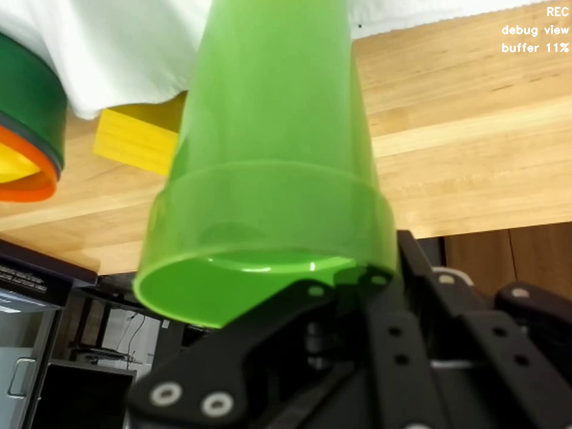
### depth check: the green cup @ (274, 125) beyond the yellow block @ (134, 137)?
nope

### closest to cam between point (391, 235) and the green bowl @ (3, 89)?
point (391, 235)

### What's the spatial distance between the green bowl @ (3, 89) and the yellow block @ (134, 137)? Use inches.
2.5

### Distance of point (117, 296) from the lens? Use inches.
189.2

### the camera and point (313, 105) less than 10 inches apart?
yep

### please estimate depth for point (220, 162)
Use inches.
5.0

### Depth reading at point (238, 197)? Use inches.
4.7

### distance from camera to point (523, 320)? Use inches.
4.3

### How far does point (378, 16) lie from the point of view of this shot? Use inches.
8.2

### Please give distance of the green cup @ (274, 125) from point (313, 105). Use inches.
0.6

